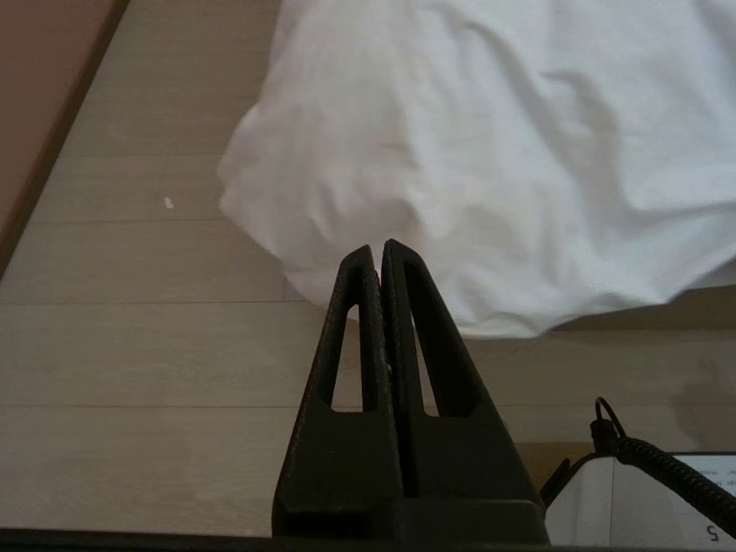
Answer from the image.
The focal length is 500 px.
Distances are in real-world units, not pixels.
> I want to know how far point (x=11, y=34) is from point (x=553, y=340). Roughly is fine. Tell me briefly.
Roughly 1186 millimetres in a straight line.
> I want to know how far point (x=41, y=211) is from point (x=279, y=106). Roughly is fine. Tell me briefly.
Roughly 820 millimetres in a straight line.
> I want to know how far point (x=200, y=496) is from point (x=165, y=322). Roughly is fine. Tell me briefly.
Roughly 308 millimetres in a straight line.
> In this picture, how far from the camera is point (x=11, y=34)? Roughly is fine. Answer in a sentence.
Its depth is about 962 millimetres.
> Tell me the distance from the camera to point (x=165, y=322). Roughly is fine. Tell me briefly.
Roughly 864 millimetres from the viewpoint.
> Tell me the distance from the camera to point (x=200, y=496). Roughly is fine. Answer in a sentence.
I'd say 705 millimetres.
